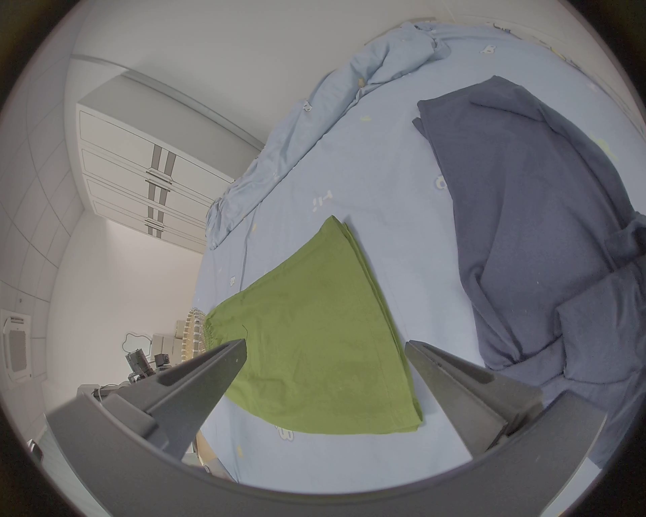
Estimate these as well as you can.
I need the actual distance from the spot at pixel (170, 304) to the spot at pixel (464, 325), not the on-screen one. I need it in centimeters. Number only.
342.8
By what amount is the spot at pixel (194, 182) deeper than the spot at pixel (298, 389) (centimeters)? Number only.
91.2
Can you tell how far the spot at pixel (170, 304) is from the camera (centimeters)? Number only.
223.5
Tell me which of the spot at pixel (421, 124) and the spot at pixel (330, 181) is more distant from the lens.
spot at pixel (330, 181)
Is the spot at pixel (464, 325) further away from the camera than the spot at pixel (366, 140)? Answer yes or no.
no
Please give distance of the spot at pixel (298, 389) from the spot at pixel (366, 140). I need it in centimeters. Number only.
43.7
